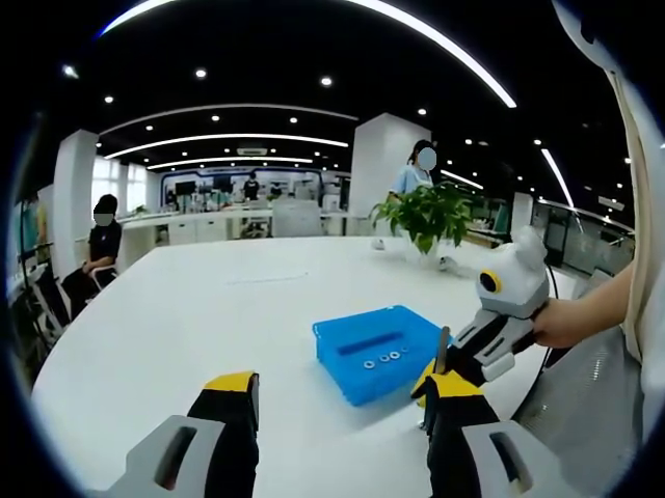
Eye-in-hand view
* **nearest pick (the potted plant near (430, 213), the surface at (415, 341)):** surface at (415, 341)
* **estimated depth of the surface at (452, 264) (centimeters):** 76.1
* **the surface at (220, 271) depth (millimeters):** 596
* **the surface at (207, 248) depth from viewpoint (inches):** 33.1
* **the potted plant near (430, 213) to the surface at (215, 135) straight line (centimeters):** 486.3
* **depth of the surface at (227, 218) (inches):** 92.1
